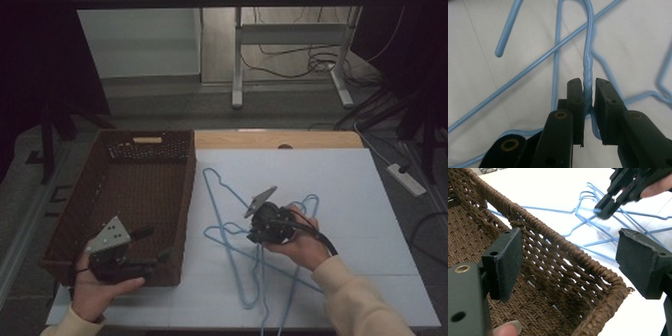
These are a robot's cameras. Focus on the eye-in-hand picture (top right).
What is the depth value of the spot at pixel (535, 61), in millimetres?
roughly 156 millimetres
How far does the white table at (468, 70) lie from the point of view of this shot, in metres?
roughly 0.159 metres
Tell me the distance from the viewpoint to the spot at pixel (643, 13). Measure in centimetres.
roughly 15.8 centimetres
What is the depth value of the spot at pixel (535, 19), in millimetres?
roughly 164 millimetres
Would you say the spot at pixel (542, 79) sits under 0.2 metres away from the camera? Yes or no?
yes
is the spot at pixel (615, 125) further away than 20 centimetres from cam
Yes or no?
no
